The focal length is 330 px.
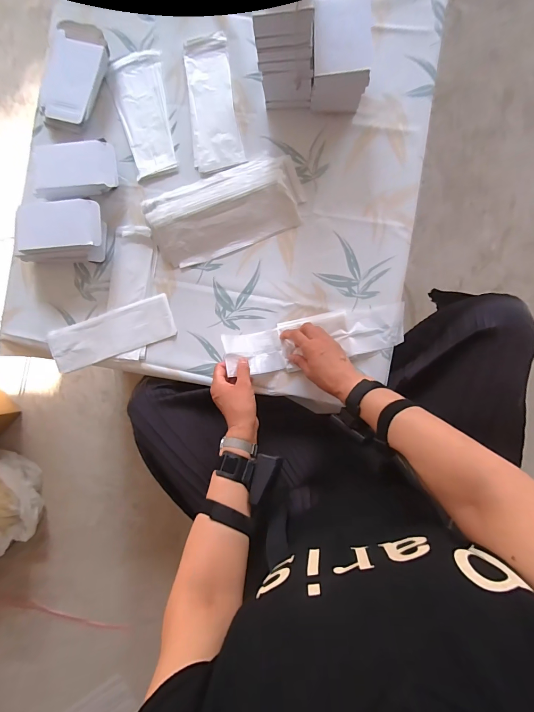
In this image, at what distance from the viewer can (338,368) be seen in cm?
52.6

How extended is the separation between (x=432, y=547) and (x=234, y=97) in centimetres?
80.6

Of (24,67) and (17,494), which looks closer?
(17,494)

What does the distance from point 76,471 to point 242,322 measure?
980 millimetres

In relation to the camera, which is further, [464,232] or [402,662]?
[464,232]

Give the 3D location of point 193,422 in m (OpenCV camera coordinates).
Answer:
(-0.133, 0.121, 0.601)

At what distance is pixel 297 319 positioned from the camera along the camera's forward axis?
0.634m

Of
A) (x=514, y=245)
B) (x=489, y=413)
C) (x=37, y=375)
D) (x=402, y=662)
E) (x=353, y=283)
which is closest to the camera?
(x=402, y=662)

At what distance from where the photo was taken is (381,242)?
62.3 centimetres

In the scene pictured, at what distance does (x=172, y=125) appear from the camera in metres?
0.674

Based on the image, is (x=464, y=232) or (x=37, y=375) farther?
(x=37, y=375)

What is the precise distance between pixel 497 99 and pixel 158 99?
3.741ft

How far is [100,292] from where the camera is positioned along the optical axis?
2.240 ft

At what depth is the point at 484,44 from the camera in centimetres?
115.7

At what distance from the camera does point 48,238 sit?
633mm

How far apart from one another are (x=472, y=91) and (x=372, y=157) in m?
0.883

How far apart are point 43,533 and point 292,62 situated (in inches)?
61.46

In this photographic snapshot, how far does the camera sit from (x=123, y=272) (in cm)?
67.9

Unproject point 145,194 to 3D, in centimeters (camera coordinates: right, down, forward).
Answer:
(-25.0, -33.2, 68.2)

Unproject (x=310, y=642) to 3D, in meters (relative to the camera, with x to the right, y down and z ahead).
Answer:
(0.030, 0.196, 0.228)

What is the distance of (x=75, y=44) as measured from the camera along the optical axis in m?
0.657

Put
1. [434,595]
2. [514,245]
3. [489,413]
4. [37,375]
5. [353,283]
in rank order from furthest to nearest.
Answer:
[37,375], [514,245], [353,283], [489,413], [434,595]

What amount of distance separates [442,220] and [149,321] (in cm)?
102.8
